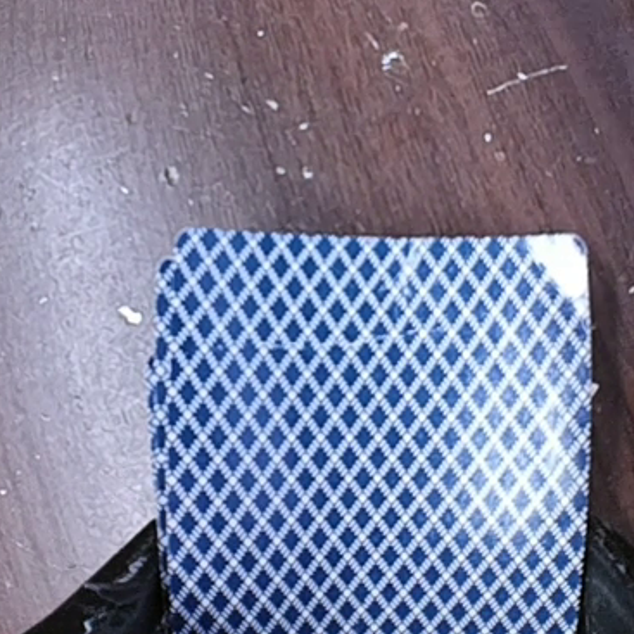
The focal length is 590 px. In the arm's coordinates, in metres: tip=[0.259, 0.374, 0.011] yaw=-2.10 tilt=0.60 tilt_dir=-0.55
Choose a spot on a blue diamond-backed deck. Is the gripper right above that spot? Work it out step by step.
Blue diamond-backed deck: at (370, 424)
Where the gripper would land: (375, 552)
Gap right in the picture ~ -0.001 m
Gap up in the picture ~ 0.026 m
Picture right, in the arm's axes = (cos(yaw), sin(yaw)) = (cos(-2.10), sin(-2.10)) = (-0.505, -0.863)
Picture up, in the arm's axes = (-sin(yaw), cos(yaw)) = (0.863, -0.505)
Move = gap right * picture right + gap up * picture up = -0.001 * (-0.505, -0.863) + 0.026 * (0.863, -0.505) = (0.023, -0.012) m
Goal = tip + move = (0.259, 0.374) + (0.023, -0.012) = (0.282, 0.362) m
Length of the move = sqrt(0.023**2 + (-0.012)**2) = 0.026 m
Lined up (within 0.02 m)? 0.026 >= 0.02, so no
